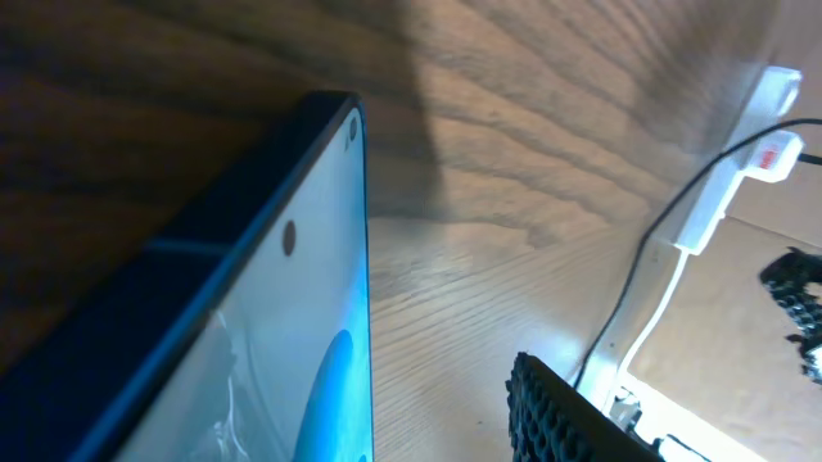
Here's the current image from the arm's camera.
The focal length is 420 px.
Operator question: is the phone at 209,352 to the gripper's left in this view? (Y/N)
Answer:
Y.
